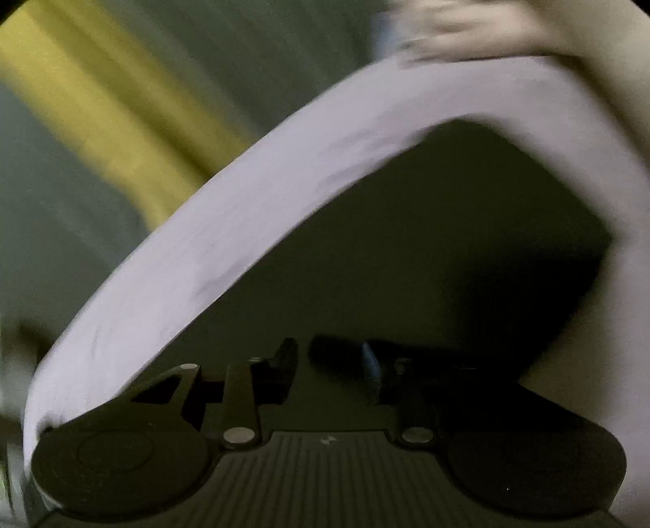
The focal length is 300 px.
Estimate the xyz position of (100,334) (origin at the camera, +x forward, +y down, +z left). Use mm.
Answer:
(342, 87, 326)

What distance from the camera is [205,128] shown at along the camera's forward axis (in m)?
0.87

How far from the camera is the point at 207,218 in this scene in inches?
12.08

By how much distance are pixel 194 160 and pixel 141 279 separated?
710mm

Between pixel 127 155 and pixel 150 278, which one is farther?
pixel 127 155

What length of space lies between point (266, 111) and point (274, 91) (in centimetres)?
7.5

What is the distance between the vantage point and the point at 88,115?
2.001 feet

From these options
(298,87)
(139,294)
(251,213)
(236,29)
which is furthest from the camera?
(298,87)

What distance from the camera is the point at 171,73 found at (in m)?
0.69

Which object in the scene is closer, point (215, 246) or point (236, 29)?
point (215, 246)

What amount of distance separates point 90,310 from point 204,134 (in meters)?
0.70

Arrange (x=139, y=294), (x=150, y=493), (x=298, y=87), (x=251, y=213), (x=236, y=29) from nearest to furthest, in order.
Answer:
(x=150, y=493)
(x=251, y=213)
(x=139, y=294)
(x=236, y=29)
(x=298, y=87)

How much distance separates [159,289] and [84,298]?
1.32m

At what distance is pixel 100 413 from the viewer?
54 millimetres

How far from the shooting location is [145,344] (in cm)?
26.5

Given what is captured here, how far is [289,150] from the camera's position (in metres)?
0.29

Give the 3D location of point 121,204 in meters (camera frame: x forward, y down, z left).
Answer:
(0.860, -0.236, 0.713)

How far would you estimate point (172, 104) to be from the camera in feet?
2.48

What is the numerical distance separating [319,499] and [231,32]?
1019mm

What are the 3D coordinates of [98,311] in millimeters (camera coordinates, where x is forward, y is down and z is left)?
(380, 60, 363)

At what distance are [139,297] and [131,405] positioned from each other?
310 mm

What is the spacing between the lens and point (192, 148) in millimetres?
868

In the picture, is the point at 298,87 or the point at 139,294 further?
the point at 298,87
